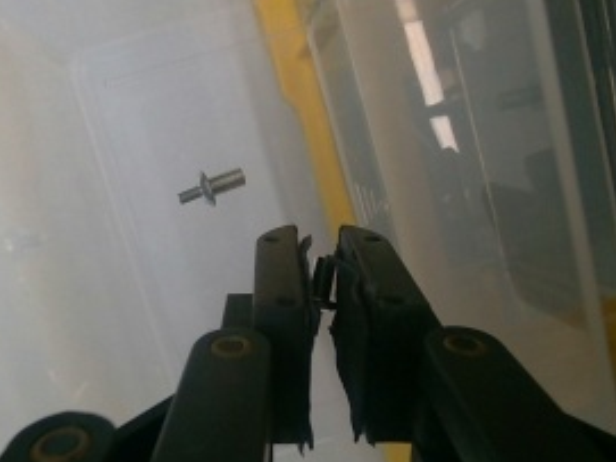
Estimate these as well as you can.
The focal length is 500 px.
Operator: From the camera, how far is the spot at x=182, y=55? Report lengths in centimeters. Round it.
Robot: Approx. 23 centimeters
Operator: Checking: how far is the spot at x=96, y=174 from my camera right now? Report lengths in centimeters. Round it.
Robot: Approx. 23 centimeters
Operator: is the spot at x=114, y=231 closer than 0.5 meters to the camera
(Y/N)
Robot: Y
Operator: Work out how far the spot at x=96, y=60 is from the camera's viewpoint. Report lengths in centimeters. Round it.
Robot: Approx. 23 centimeters
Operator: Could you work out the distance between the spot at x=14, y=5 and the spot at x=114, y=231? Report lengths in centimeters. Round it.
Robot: Approx. 11 centimeters
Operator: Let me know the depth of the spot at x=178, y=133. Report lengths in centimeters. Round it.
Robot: Approx. 24 centimeters
